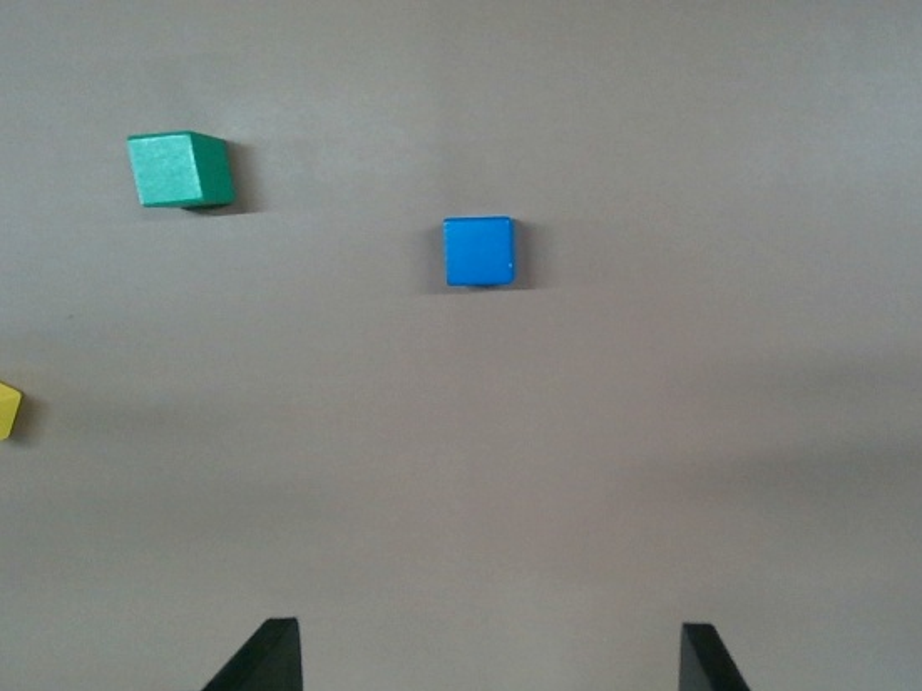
Query: Which direction should a lid resting on the green cube located at (x=179, y=168) be shifted in the image to cover the blue cube located at (x=477, y=243) instead, right or left?
Result: Right.
Query: If you removed whichever of the blue cube located at (x=477, y=243) or the green cube located at (x=179, y=168) is further left in the image, which would remain?
Result: The blue cube.
